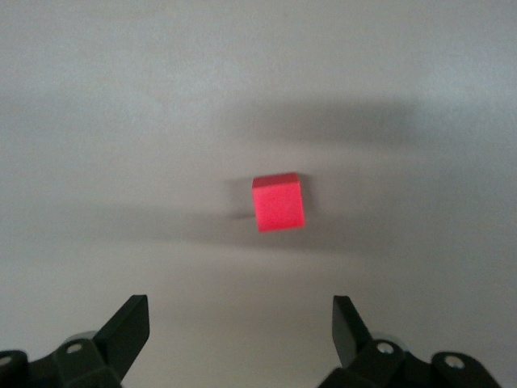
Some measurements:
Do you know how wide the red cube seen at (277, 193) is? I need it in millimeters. Edge to edge, the red cube seen at (277, 193) spans 34mm.
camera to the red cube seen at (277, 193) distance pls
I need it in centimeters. The red cube seen at (277, 193) appears at a camera distance of 22.5cm.
